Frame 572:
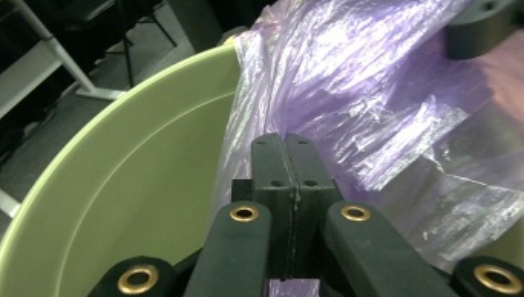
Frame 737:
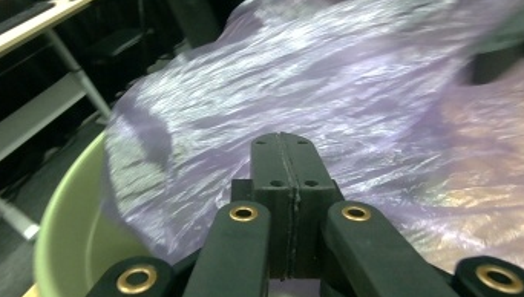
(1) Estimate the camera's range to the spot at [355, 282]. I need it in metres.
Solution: 0.06 m.
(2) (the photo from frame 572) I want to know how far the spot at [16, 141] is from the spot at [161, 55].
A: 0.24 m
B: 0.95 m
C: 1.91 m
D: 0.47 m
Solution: B
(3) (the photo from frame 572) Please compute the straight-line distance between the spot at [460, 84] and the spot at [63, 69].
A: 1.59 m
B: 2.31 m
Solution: B
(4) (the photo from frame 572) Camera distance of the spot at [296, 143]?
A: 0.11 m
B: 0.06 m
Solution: A
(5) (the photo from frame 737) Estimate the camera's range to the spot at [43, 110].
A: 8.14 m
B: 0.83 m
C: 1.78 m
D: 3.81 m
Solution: C
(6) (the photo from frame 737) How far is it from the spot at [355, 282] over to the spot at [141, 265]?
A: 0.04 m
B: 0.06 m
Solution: A
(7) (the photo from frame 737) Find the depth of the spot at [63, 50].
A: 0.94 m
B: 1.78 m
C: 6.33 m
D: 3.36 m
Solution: B
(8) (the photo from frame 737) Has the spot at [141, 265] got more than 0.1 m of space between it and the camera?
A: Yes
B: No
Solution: B
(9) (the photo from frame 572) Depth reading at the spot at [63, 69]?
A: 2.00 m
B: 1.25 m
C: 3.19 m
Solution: A
